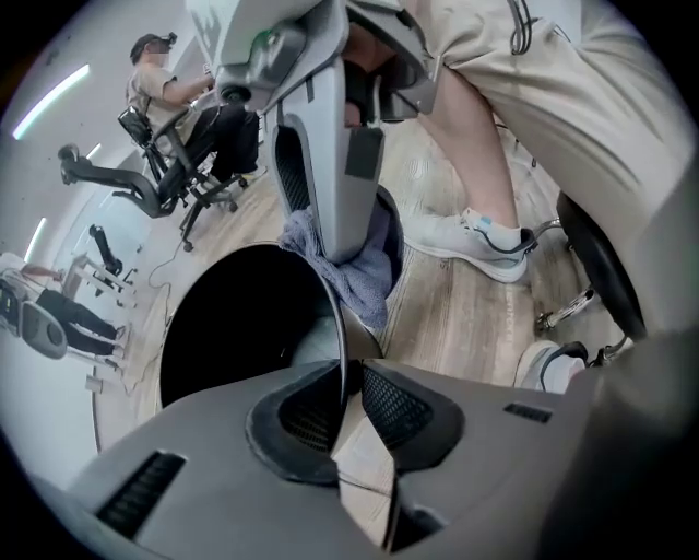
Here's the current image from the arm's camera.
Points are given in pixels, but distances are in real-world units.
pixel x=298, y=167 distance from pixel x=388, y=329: 30.5 cm.
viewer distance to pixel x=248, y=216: 73.6 cm.
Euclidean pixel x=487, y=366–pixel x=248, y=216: 104.7 cm.
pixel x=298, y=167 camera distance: 10.6 cm.
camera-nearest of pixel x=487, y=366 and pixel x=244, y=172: Pixel x=487, y=366.
